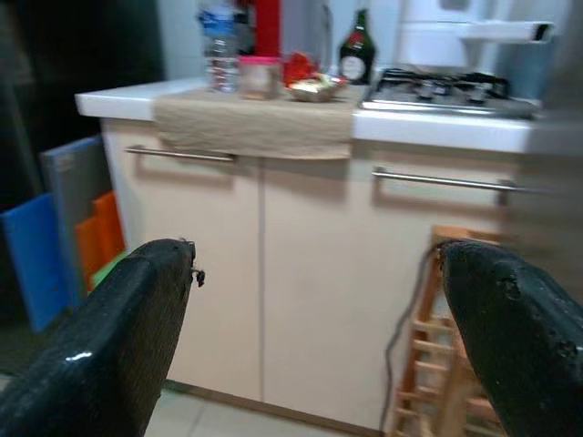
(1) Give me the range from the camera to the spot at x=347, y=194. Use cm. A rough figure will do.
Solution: Estimated at 59 centimeters.
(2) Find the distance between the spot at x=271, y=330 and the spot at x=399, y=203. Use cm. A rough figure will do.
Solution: Best guess: 38 centimeters.
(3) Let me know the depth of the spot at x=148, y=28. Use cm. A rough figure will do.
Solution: About 104 centimeters.
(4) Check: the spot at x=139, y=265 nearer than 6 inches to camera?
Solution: Yes.
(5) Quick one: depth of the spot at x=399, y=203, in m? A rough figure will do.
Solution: Around 0.58 meters.
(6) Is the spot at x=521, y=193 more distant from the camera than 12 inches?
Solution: Yes.
